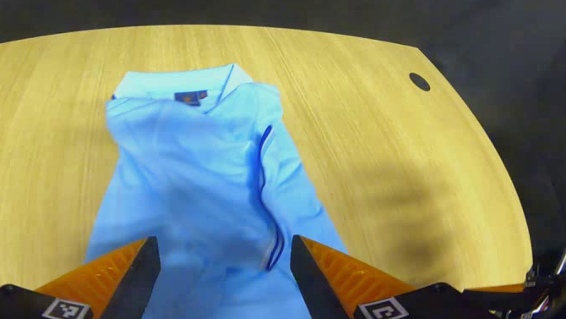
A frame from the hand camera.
Q1. What's the straight distance from the wooden table at (7, 159) over to the sleeve at (276, 175) in cm? Return JSON.
A1. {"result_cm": 31.1}

Q2. What's the camera's distance to the wooden table at (7, 159) in cm? Return JSON.
A2. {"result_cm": 18.3}

Q3. How far back from the lens is the sleeve at (276, 175) in cm? Return JSON.
A3. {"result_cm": 28.1}

Q4. the camera and the light blue shirt at (201, 175) more than 10 cm apart? Return JSON.
A4. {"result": true}

Q5. Which one is closer to the lens, the surface at (11, 181) or the surface at (25, 65), in this image? Return JSON.
A5. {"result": "surface at (11, 181)"}

Q6. Could you check if the surface at (207, 207) is closer to the camera than 11 cm? Return JSON.
A6. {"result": false}

Q7. Check whether the distance from the camera to the surface at (184, 303) exceeds 30 cm. Return JSON.
A7. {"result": false}

